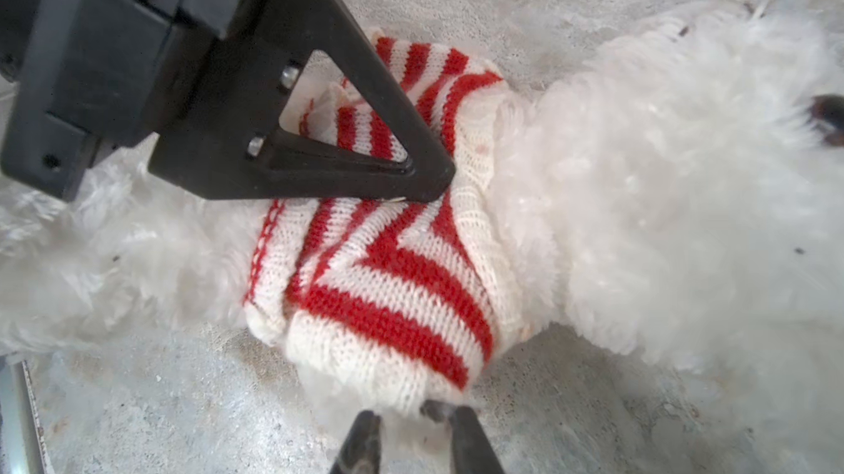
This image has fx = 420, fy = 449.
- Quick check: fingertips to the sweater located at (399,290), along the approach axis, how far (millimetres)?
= 33
